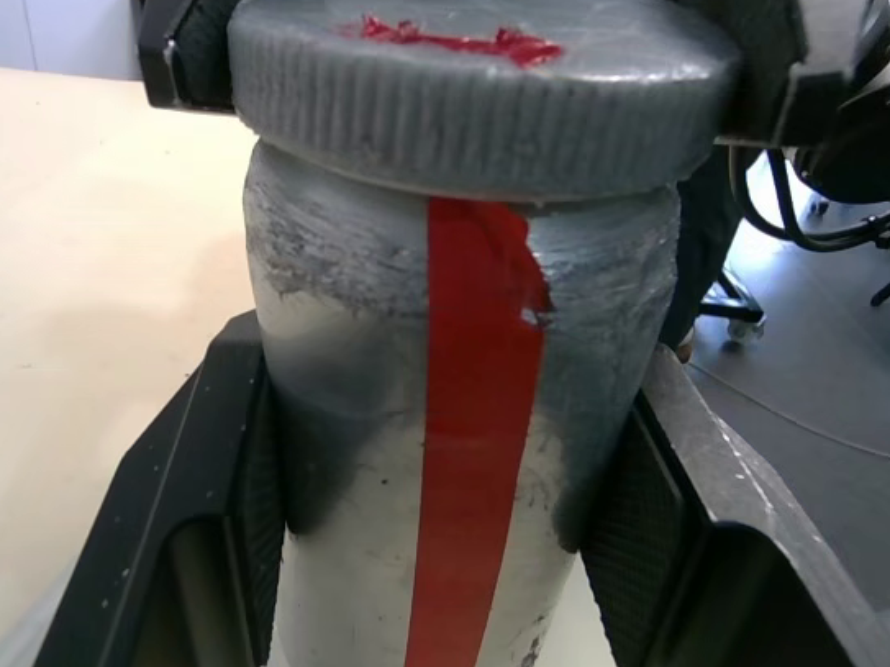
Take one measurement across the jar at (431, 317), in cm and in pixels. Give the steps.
True size ≈ 4.0 cm
Opposite edges: (258, 317), (662, 317)
Size in the image = 662 - 258 = 404 px
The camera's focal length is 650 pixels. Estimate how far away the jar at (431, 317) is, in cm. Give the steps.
Depth = focal length * true size / size in the image = 650 * 4.0 / 404 = 6.4 cm
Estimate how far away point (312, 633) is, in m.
0.087
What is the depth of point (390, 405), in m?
0.060
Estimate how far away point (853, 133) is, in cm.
25.9
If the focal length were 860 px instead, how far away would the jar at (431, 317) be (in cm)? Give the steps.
Depth = focal length * true size / size in the image = 860 * 4.0 / 404 = 8.5 cm
